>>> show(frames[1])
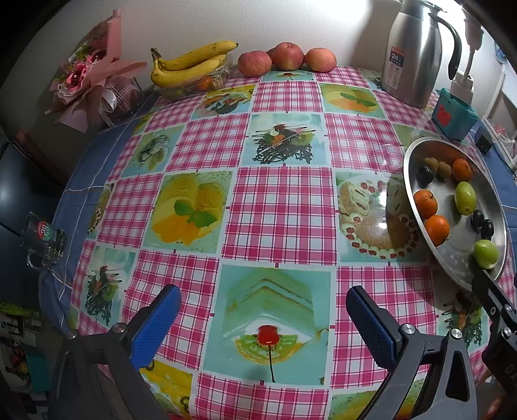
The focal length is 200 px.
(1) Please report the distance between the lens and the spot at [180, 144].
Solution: Around 30.0 centimeters
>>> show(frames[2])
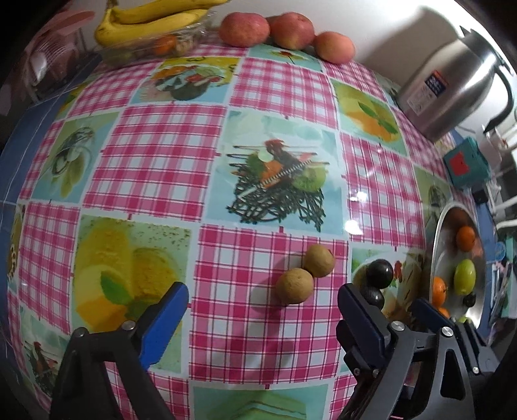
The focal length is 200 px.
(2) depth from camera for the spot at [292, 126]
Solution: Around 18.0 centimeters
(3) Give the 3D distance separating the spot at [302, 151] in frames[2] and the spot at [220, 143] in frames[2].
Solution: Around 7.6 centimeters
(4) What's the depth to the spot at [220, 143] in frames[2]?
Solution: Around 16.2 centimeters
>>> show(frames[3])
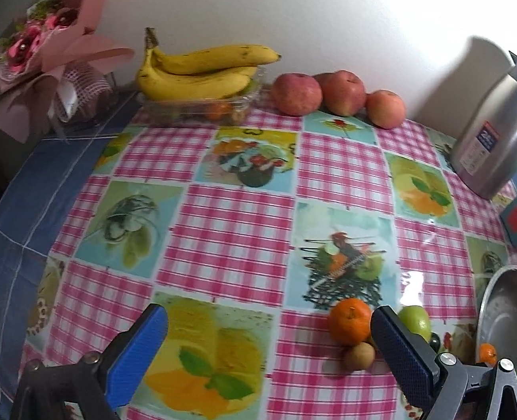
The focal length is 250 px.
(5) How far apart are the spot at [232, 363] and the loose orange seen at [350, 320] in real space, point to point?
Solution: Around 10.4 centimeters
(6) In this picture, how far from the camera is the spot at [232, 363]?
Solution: Around 17.4 centimeters
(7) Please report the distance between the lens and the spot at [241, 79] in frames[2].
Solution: Around 18.6 centimeters
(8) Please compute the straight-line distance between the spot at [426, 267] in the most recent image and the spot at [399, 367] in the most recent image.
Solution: Around 20.5 centimeters
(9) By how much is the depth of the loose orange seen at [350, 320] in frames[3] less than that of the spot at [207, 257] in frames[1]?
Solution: 4.5 centimeters
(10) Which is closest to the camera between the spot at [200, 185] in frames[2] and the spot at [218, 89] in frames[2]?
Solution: The spot at [200, 185] in frames[2]
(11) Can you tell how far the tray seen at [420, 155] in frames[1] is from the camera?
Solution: Around 20.4 centimeters
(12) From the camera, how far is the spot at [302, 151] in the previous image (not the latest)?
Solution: Around 17.5 centimeters
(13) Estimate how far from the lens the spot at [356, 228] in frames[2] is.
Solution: Around 16.5 centimeters
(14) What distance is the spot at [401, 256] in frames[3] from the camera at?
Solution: Around 23.1 centimeters
